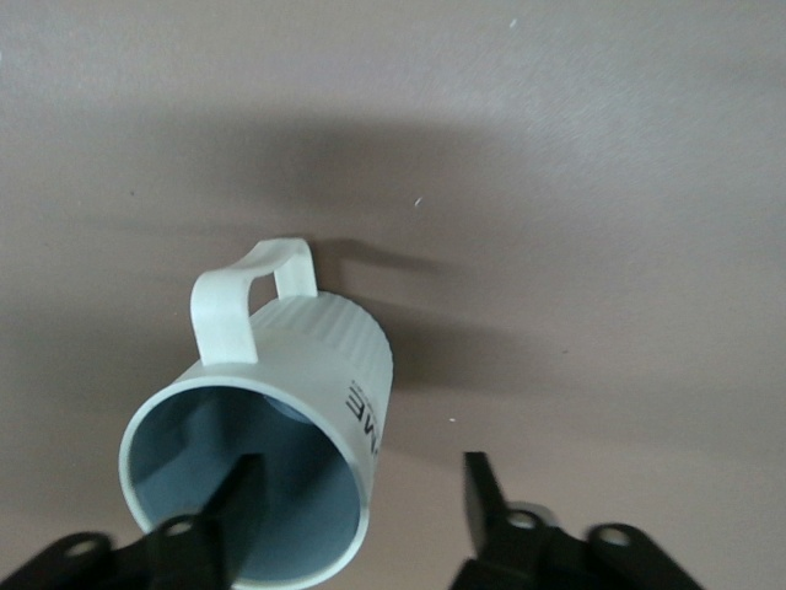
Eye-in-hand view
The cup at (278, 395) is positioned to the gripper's left.
